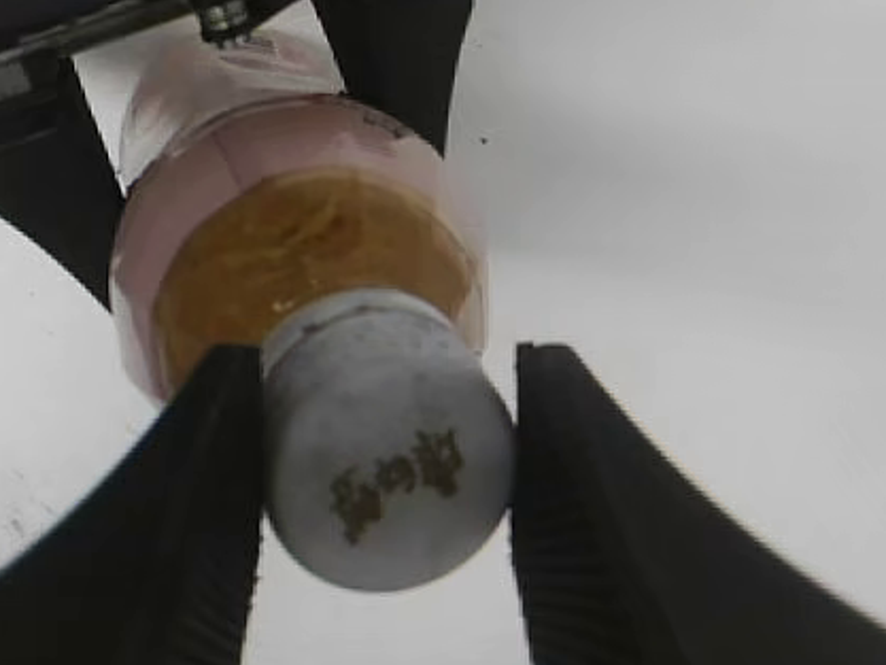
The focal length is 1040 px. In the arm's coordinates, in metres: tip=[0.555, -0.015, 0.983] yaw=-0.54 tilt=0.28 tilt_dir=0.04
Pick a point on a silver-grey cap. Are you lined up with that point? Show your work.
Silver-grey cap: at (387, 468)
Going straight down, the gripper lands at: (393, 426)
Gap right in the image: about -0.005 m
Gap up in the image: about 0.004 m
Image right, in the arm's axes = (cos(yaw), sin(yaw)) = (cos(-0.54), sin(-0.54)) = (0.858, -0.514)
Image up, in the arm's axes = (-sin(yaw), cos(yaw)) = (0.514, 0.858)
Move = gap right * image right + gap up * image up = -0.005 * (0.858, -0.514) + 0.004 * (0.514, 0.858) = (-0.002, 0.006) m
Goal = tip + move = (0.555, -0.015) + (-0.002, 0.006) = (0.553, -0.009) m
Length of the move = sqrt((-0.002)^2 + 0.006^2) = 0.006 m
Lined up (within 0.02 m)? 0.006 < 0.02, so yes
